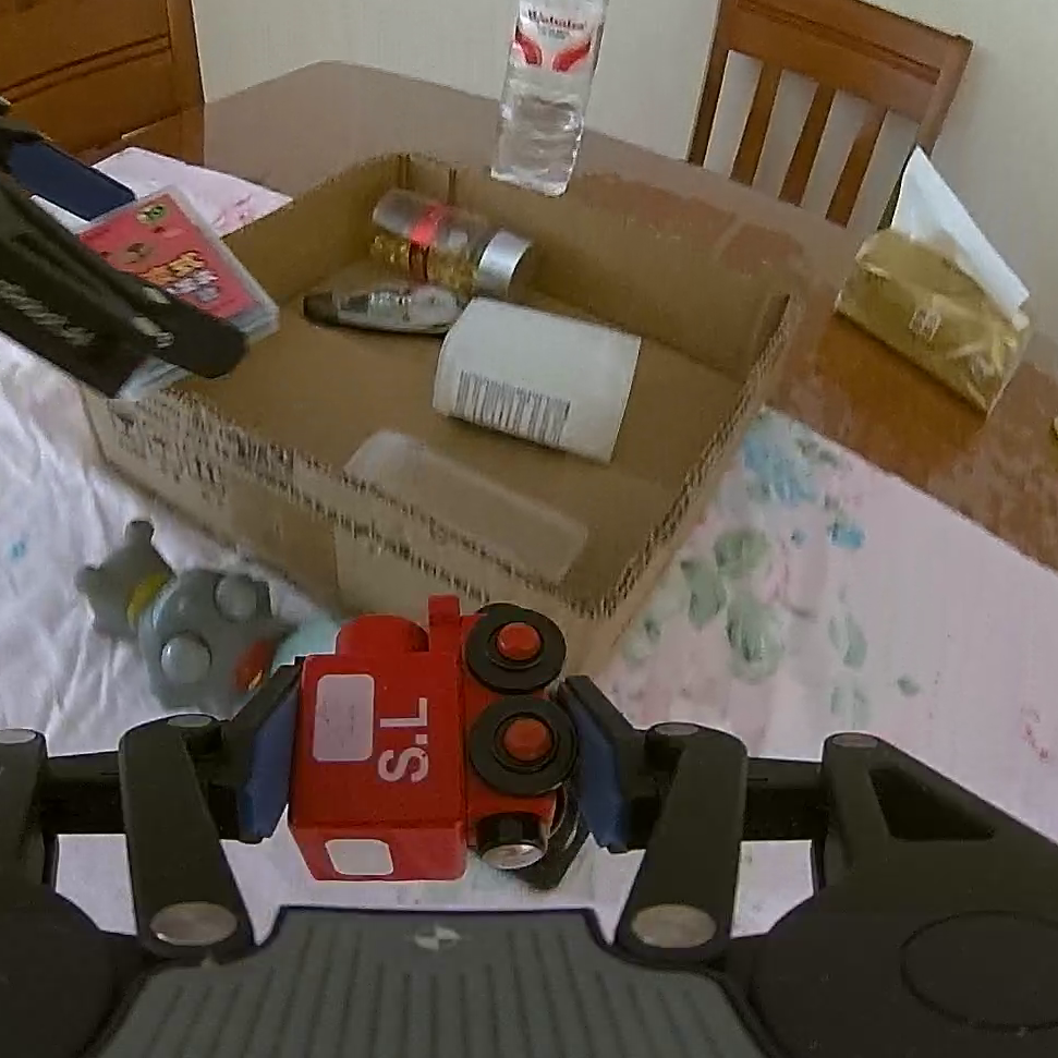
How wide does the jar at pixel (x=453, y=247) measure (mm)? -> I'd put it at 44 mm.
what's the real distance the jar at pixel (x=453, y=247) to the cardboard box at pixel (x=247, y=454)
I need it in mm. -> Around 203 mm.
